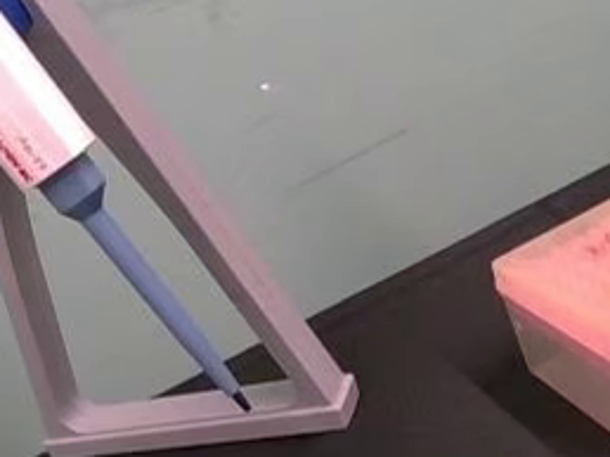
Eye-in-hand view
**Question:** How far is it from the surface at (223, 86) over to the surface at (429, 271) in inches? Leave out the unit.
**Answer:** 11.7

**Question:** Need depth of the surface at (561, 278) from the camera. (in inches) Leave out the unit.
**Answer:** 12.5

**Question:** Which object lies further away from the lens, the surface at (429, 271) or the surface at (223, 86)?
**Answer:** surface at (223, 86)

